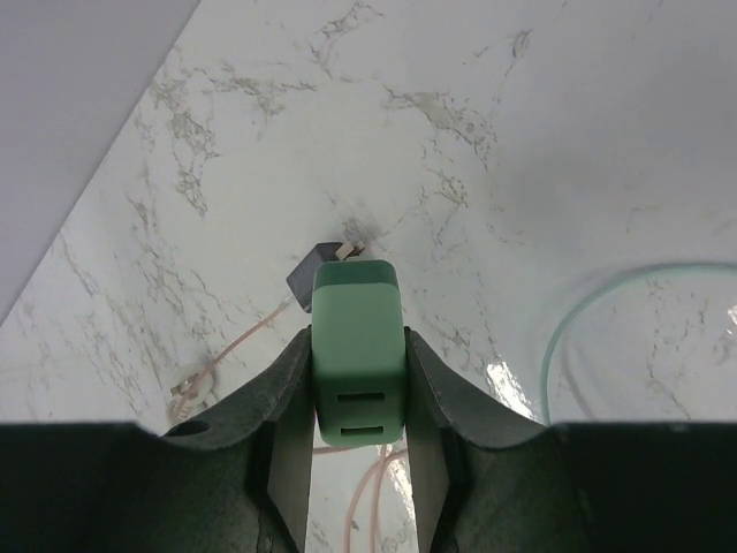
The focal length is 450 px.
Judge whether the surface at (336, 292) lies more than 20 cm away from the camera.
No.
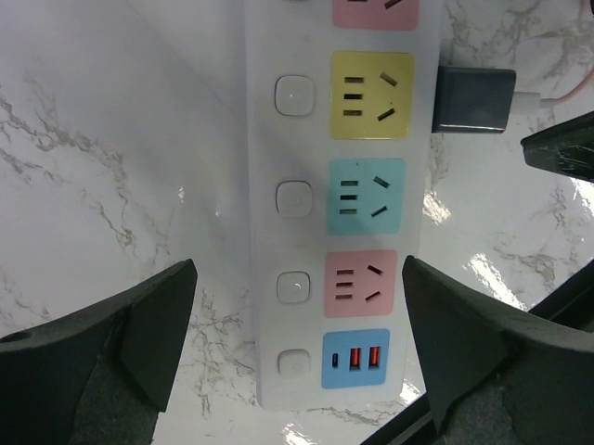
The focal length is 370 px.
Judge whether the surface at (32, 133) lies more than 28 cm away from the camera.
No.
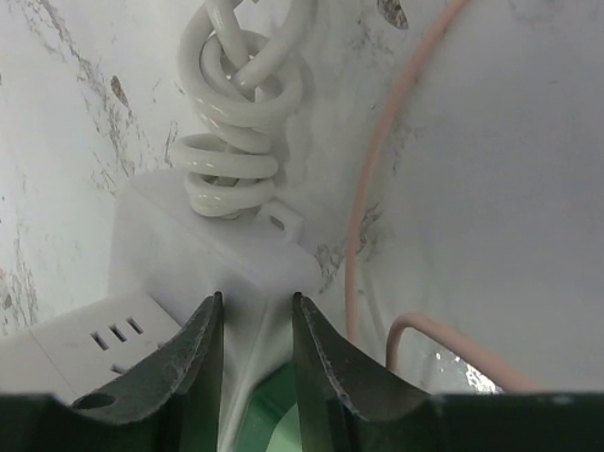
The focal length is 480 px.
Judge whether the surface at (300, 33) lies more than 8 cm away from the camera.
Yes.
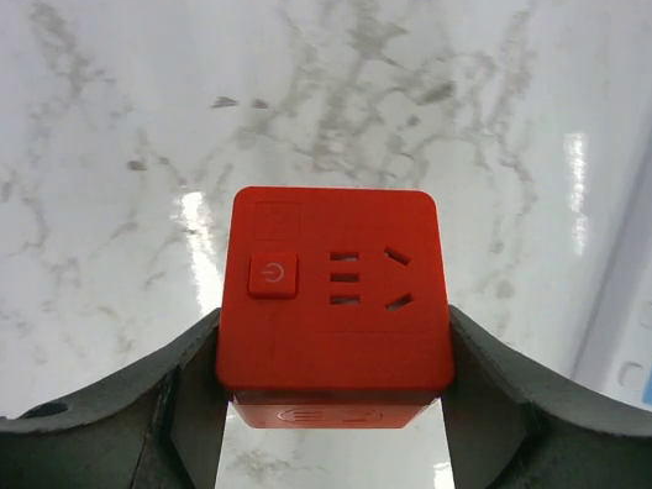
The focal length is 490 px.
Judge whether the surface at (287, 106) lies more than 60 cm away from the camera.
No.
